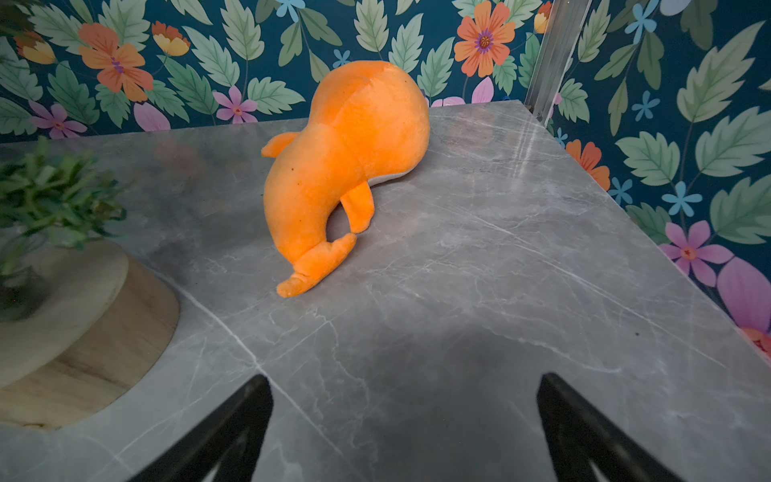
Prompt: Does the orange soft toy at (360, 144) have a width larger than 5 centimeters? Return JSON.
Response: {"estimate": true}

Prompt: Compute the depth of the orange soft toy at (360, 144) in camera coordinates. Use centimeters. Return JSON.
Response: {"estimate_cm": 22.9}

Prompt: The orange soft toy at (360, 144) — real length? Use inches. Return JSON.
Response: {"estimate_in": 6.9}

